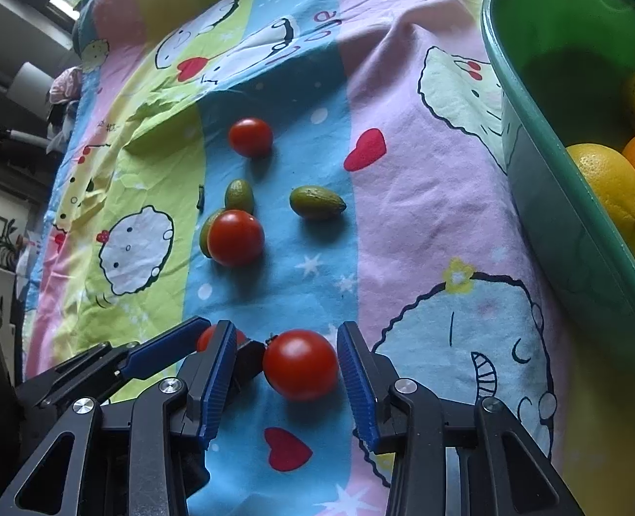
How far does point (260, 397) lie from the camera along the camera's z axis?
142mm

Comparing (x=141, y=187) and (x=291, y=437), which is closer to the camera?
(x=291, y=437)

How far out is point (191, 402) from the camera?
69 millimetres

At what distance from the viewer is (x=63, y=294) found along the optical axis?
0.269 m

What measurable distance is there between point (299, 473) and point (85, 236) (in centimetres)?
33.9

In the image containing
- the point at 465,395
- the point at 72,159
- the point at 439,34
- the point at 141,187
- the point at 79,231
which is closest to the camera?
the point at 465,395

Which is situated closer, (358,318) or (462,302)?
(462,302)

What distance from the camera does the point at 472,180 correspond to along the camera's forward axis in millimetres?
105

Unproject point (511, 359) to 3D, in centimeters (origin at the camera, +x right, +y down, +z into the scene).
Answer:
(6.4, 3.3, 7.9)

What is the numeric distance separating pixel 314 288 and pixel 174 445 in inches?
4.05

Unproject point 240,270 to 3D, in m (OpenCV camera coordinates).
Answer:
(-0.045, 0.007, 0.174)

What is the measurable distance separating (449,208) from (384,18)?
0.470 ft

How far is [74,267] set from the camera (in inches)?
10.83

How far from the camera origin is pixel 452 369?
3.98 inches

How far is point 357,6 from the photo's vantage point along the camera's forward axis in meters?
0.200

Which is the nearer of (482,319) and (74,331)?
(482,319)

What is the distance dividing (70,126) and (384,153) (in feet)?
2.468

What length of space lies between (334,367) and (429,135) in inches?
4.37

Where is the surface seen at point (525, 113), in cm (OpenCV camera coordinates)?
(5.3, -3.5, 5.6)

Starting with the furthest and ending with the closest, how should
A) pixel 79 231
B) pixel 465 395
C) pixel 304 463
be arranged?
pixel 79 231 → pixel 304 463 → pixel 465 395

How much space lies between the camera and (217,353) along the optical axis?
93mm

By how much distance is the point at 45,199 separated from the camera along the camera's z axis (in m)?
1.341

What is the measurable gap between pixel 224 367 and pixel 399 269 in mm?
82
